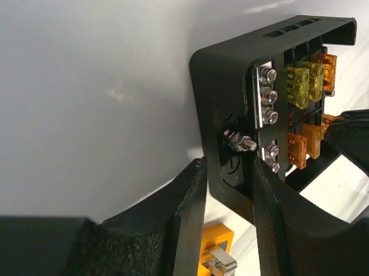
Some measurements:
Distance of the fuse box at (233, 90) from the lens? Round it. 12 centimetres
